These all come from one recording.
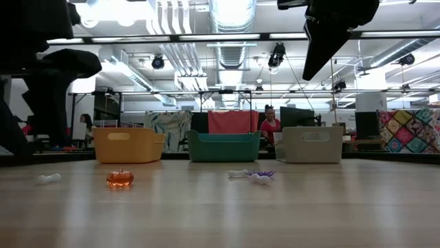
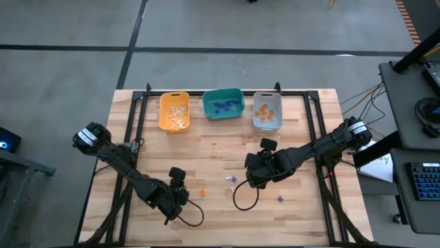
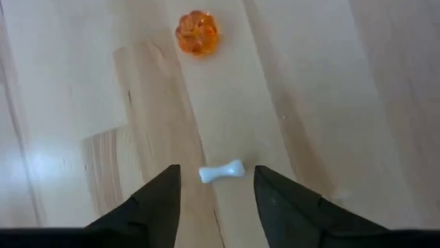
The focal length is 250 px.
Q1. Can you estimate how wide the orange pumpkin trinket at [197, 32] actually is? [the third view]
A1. 0.024 metres.

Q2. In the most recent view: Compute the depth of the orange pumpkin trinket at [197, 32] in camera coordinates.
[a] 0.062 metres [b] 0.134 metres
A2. b

